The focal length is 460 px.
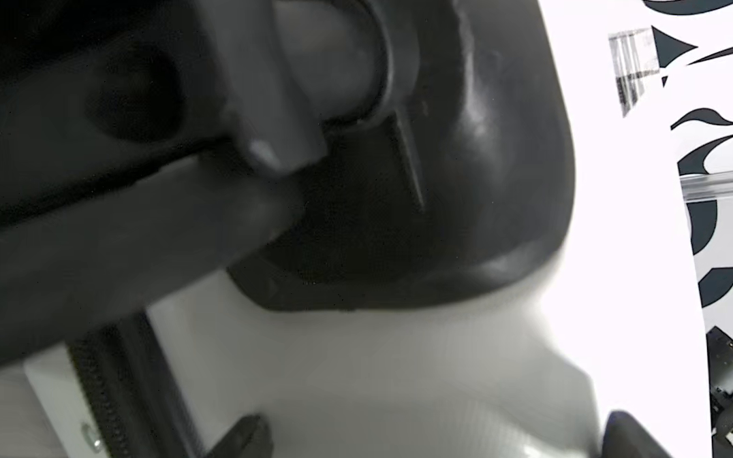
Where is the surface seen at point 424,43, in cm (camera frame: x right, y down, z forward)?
(1.0, -2.9, 7.2)

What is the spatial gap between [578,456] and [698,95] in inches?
30.24

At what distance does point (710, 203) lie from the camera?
0.789 meters

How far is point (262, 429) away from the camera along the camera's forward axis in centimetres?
10.1

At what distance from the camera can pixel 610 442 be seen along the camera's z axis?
0.082m

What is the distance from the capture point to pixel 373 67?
0.071 m

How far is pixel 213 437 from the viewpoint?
0.114 metres

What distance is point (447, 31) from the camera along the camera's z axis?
2.76 inches

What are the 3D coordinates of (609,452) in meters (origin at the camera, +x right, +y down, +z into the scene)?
(0.044, 0.038, 0.082)

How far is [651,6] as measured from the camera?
1.724 ft

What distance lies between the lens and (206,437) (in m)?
0.115

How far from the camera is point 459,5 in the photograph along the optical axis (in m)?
0.069

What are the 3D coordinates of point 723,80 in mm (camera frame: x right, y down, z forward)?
(531, -205, 603)
